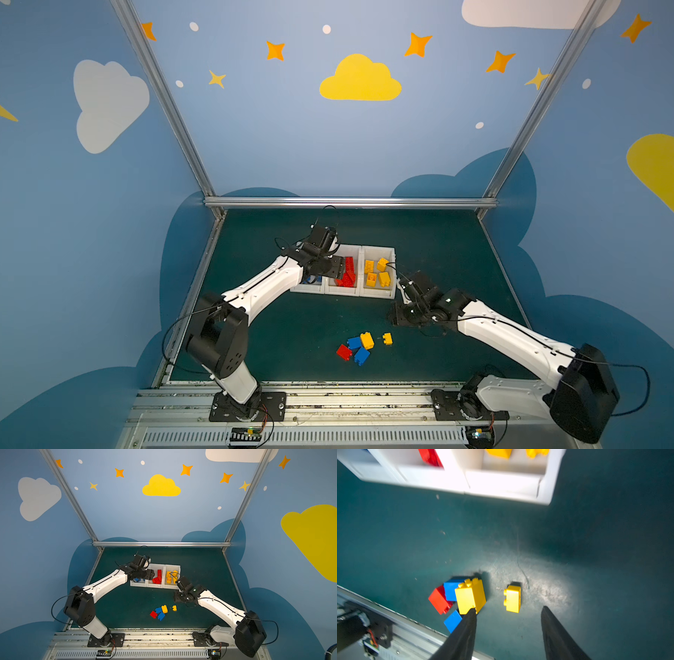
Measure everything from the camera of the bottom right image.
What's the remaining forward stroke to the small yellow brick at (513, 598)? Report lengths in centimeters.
6.3
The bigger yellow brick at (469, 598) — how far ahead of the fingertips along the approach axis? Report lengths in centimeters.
6.7
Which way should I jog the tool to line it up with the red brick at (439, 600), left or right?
left
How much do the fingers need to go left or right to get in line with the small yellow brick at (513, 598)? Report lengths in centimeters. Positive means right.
1.2
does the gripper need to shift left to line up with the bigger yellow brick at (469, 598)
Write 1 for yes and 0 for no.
1
